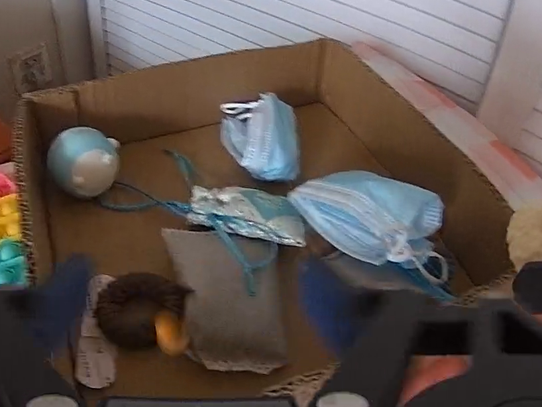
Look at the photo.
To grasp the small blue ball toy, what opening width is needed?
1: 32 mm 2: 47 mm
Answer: 2: 47 mm
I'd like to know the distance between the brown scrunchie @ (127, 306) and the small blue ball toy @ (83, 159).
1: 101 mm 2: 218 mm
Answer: 1: 101 mm
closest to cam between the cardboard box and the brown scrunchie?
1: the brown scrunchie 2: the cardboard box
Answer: 1: the brown scrunchie
